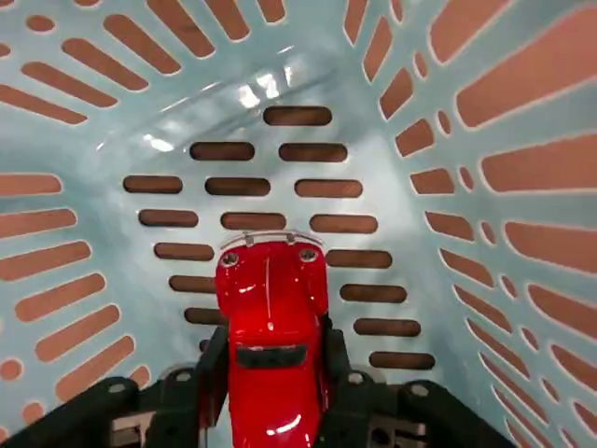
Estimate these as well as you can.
Please report how much more distance separates the camera from the surface at x=101, y=92 than from the surface at x=464, y=426. Give it in cm. Round it. Leave out the unit. -> 9
Say the depth of the surface at x=121, y=203. Give it in cm. Round it. Leave out the unit. -> 22
Depth estimate for the surface at x=333, y=198, please. Give it in cm. Round it. Leave out the unit. -> 20
Can you tell if the surface at x=489, y=227 is closer to the camera than the surface at x=65, y=103? -> Yes.
What's the distance from my viewpoint to the surface at x=220, y=369, in cm? Round it. Leave out the unit. -> 12
distance from the surface at x=121, y=203 to the surface at x=101, y=92, in cm? Round it. Leave out the unit. -> 7
